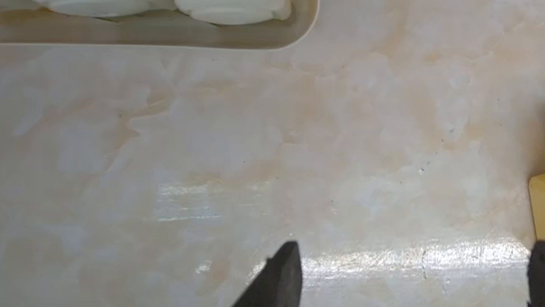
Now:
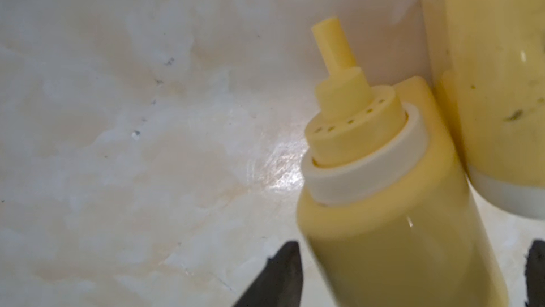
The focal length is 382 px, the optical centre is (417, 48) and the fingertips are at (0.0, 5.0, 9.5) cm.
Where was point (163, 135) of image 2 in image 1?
[436, 174]
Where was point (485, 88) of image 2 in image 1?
out of view
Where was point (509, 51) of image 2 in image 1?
out of view
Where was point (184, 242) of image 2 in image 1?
[428, 251]
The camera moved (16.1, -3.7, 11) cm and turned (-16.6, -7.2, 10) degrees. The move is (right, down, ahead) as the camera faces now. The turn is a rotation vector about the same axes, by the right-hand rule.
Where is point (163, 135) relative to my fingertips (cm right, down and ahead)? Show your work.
Same point in image 1: (436, 174)
Lens distortion: small
With the camera's turn undone = (436, 174) rotated by (16.6, 7.2, -10) degrees = (494, 51)
Parallax in x = 494 − 163 = 331 px
Pixels from centre = 494 − 417 = 77 px
Depth = (focal length × move right − pixels from centre × move ahead) ÷ parallax = (382 × 16.1 − 77 × 11) ÷ 331 = (6150.2 − 847) ÷ 331 = 5303.2 ÷ 331 = 16.0 cm
Right of the camera ≈ -10.7 cm
Down from the camera ≈ 3.4 cm
Offset = (right, down, depth) − fingertips = (-10.7, 3.4, 16.0) − (0.0, 5.0, 9.5) = (-10.7, -1.6, 6.5) cm
Would closing now pinch that exact spot? no
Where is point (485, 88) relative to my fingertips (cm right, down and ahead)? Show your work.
Same point in image 1: out of view, so can't triangulate
Depth ≈ 8.9 cm
Right of the camera = (x − centre x) × depth ÷ focal length = (485 − 417) × 8.9 ÷ 382 = 1.6 cm
Down from the camera = (y − centre y) × depth ÷ focal length = (88 − 48) × 8.9 ÷ 382 = 0.9 cm
Offset = (right, down, depth) − fingertips = (1.6, 0.9, 8.9) − (0.0, 5.0, 9.5) = (1.6, -4.1, -0.6) cm
Would closing now pinch that exact spot? no
